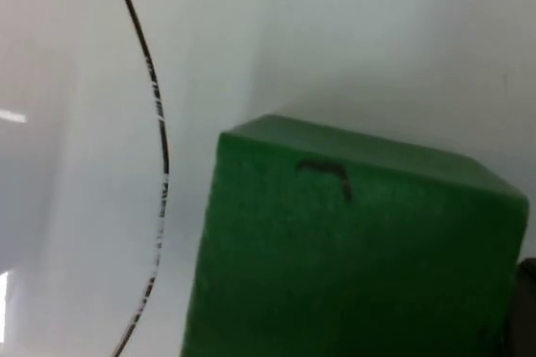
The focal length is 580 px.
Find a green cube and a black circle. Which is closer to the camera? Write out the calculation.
Green cube: pixel (351, 253), depth ≈ 9.4 cm
Black circle: pixel (153, 120), depth ≈ 14.9 cm
Compare the depths: 9.4 < 14.9
Closer: green cube
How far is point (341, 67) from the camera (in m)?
0.14
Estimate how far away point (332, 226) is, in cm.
9.4
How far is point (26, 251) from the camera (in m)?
0.16
